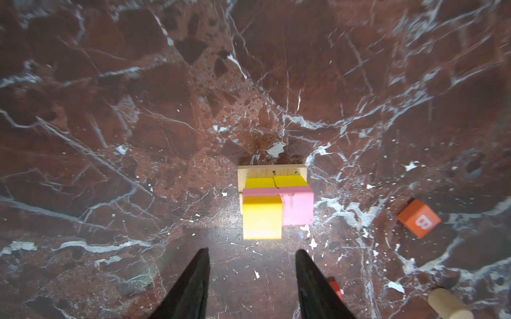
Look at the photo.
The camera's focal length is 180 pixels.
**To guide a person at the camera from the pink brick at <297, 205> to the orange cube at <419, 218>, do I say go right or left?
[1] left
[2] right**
2

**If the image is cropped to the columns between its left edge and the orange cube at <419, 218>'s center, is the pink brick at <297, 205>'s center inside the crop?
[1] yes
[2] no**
1

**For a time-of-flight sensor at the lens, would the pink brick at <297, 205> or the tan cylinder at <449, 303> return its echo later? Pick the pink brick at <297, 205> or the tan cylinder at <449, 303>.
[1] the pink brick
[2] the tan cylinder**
2

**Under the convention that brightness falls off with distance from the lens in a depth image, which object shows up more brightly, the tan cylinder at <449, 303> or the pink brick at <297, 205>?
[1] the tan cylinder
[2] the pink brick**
2

